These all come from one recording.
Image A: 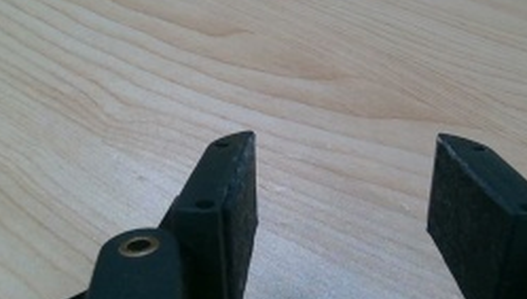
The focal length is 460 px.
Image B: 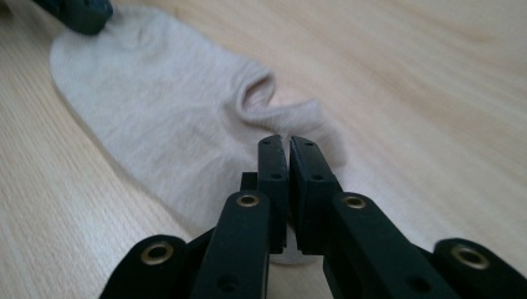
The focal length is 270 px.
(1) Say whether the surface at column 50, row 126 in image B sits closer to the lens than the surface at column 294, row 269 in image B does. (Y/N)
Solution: N.
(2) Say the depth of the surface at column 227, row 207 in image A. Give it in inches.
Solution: 3.0
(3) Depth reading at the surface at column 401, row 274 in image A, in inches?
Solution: 5.3
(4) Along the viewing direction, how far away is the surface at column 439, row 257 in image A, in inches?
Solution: 5.5
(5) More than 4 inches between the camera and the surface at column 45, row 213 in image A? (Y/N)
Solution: Y.
